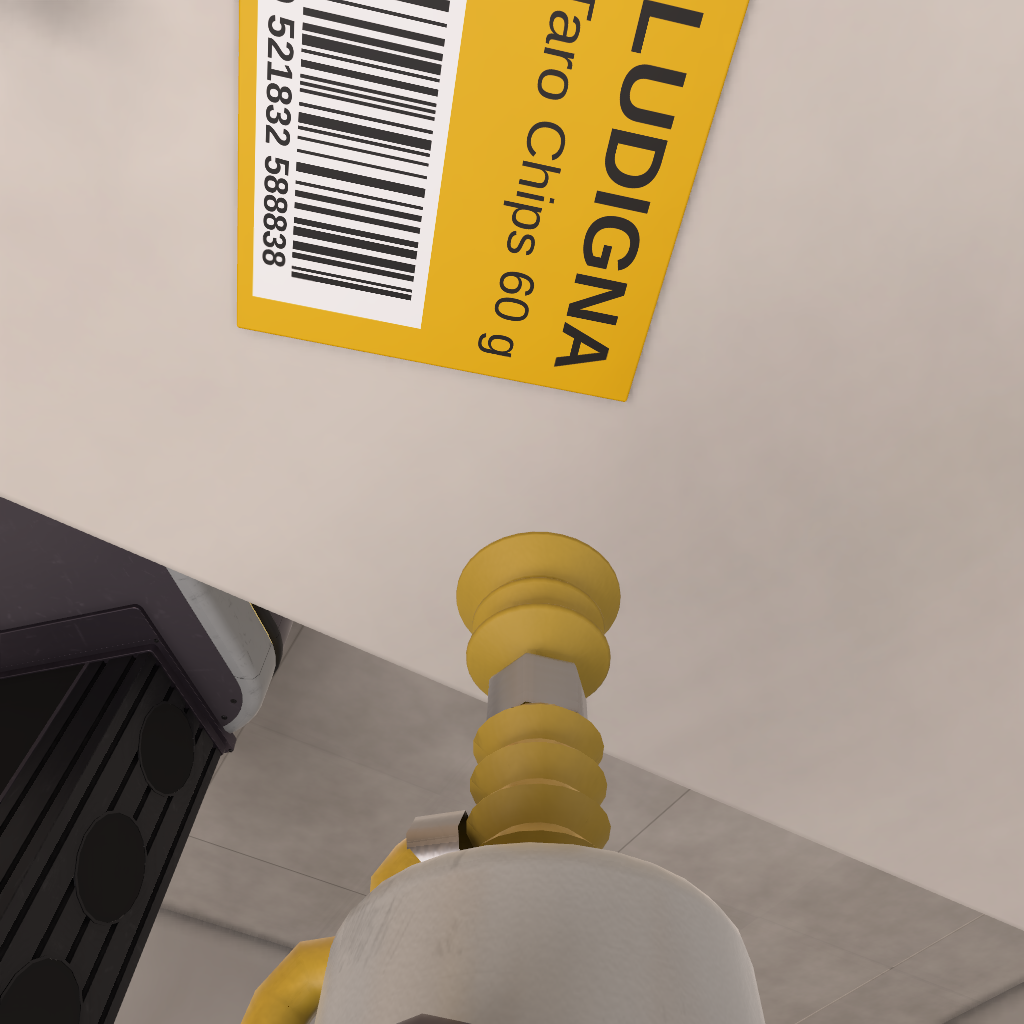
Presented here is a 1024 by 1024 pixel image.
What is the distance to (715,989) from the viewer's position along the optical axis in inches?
2.47

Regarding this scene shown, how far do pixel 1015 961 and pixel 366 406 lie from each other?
2.272 meters

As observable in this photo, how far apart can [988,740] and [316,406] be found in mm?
349

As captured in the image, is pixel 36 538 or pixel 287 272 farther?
pixel 36 538

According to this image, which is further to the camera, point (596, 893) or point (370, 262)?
point (370, 262)

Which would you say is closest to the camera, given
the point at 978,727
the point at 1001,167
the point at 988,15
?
the point at 988,15

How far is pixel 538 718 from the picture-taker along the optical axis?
3.76 inches

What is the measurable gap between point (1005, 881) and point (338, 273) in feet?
1.567

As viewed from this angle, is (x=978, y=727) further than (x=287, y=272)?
Yes

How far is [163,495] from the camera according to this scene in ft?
1.068

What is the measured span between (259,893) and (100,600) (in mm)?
1093

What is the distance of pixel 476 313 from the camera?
27.8cm

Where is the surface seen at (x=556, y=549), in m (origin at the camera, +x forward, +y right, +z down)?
(0.117, 0.006, 0.005)

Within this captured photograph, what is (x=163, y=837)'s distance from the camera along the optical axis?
98.2cm

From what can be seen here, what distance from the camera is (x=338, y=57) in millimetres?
236

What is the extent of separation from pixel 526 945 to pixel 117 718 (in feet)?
3.335

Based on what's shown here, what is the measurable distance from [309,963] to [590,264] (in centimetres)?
22.9

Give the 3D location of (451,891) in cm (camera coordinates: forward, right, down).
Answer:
(6.6, -0.5, 3.1)

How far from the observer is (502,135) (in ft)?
0.807

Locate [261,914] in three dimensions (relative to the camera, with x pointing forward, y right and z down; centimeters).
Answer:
(185.9, -57.1, 91.8)

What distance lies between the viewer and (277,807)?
163.6 cm

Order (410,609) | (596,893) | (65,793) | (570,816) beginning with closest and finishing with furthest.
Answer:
(596,893) < (570,816) < (410,609) < (65,793)

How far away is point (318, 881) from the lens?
1779 mm
